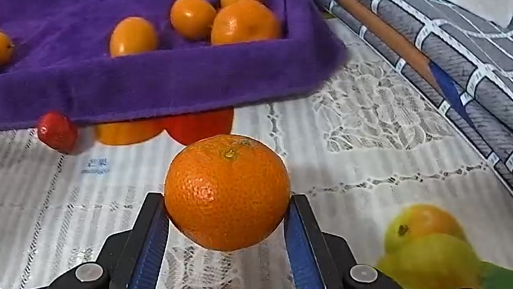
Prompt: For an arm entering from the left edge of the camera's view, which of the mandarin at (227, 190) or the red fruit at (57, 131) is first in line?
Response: The red fruit.

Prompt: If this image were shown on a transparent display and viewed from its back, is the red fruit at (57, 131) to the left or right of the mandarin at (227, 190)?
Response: Right.

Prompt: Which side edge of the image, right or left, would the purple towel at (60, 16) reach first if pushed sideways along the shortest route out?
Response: Left.

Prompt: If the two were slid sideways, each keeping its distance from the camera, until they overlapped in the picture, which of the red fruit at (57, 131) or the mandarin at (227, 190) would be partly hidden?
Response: The red fruit.

